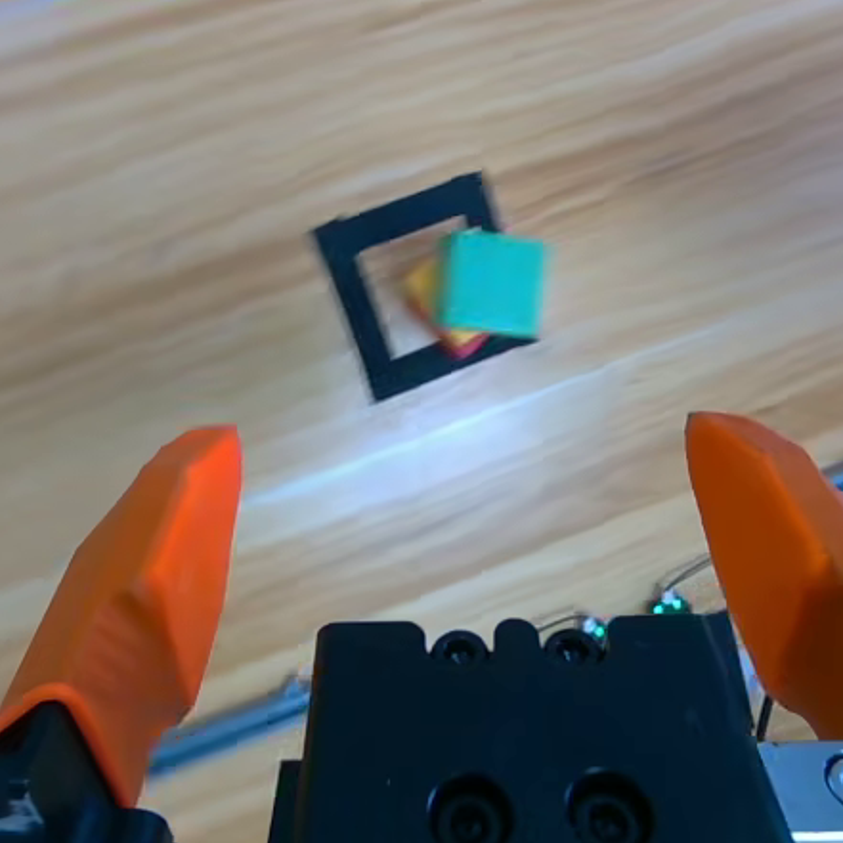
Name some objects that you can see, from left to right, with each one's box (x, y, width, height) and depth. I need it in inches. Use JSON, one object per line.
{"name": "black square frame", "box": [313, 172, 220, 229], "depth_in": 16.4}
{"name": "green cube", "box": [438, 229, 109, 109], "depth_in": 12.3}

